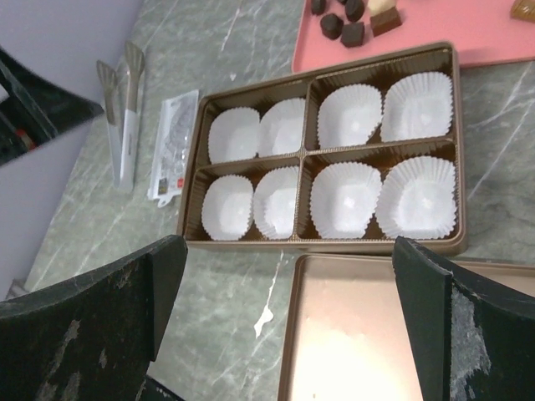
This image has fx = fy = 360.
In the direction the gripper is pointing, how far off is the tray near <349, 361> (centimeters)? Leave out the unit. 2.6
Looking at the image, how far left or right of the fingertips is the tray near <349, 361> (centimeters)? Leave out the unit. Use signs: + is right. +5.2
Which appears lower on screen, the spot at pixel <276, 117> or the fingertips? the fingertips
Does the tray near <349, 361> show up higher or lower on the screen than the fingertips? lower
